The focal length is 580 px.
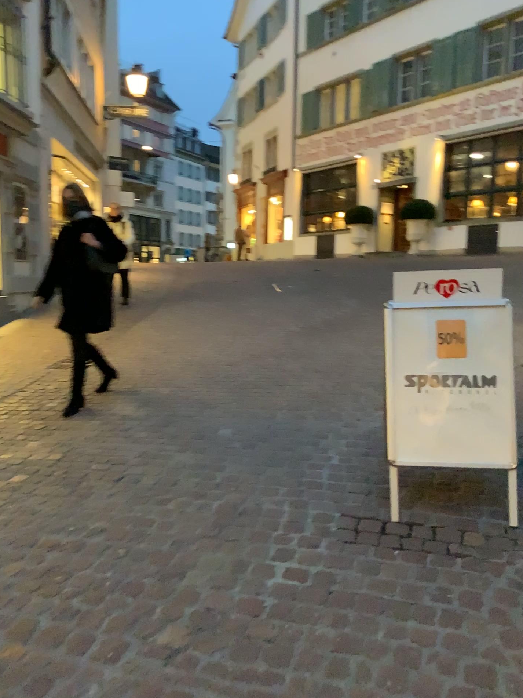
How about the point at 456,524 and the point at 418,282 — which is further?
the point at 418,282

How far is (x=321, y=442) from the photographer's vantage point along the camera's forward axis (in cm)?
347

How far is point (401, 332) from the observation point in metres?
2.67

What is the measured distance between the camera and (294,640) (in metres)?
1.86

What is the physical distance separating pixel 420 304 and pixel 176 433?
1.82m

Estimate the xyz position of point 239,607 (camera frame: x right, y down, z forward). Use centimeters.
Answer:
(-8, 90, 204)

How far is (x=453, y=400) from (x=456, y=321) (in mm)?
358

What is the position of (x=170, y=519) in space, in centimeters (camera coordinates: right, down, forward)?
(-42, 78, 268)

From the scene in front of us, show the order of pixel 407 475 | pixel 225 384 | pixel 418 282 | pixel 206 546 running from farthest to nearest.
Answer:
pixel 225 384, pixel 407 475, pixel 418 282, pixel 206 546

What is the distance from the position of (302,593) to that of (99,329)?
9.51ft

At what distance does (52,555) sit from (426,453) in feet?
5.43

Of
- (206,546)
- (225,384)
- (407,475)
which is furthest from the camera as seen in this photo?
(225,384)

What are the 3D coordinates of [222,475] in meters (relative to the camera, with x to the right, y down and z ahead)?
(-0.21, 0.67, 3.10)

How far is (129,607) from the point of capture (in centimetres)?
207

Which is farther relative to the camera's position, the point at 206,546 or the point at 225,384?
the point at 225,384

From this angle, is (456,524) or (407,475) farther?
(407,475)

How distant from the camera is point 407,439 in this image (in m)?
2.61

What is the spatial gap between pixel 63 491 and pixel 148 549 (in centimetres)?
81

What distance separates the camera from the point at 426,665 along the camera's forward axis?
1742mm

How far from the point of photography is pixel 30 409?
4.51 meters

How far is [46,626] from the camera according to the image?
78.6 inches

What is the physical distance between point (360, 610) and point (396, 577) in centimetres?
24

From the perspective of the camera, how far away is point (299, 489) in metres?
2.91
